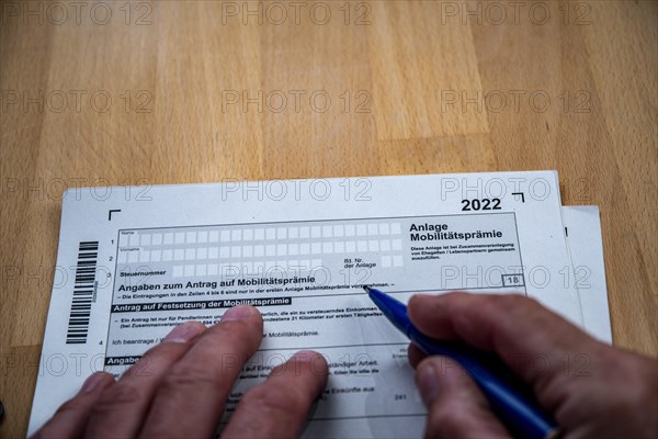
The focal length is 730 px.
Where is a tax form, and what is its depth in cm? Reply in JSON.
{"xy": [297, 277], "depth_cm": 29.6}
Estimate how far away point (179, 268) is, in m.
0.300
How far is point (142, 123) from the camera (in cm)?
32.0
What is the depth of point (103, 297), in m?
0.297
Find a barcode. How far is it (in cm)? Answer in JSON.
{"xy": [82, 293], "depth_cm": 29.7}
